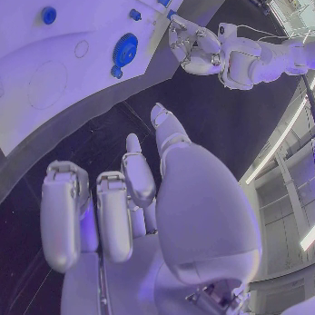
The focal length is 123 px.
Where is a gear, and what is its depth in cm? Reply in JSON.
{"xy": [125, 47], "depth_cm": 18.5}
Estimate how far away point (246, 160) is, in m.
1.126
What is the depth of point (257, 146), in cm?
106.2
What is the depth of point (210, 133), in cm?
104.0
